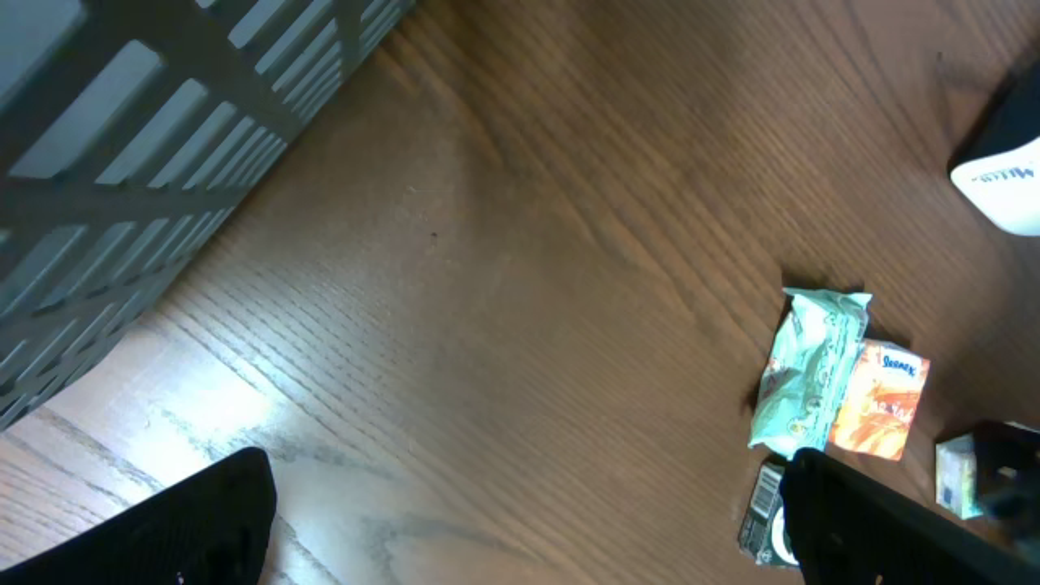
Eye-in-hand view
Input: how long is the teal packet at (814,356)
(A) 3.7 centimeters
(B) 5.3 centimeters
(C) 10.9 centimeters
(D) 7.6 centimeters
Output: (C)
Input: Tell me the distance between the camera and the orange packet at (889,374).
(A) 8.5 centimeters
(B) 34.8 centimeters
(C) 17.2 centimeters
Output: (B)
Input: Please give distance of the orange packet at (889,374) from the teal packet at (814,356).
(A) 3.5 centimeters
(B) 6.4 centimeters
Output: (B)
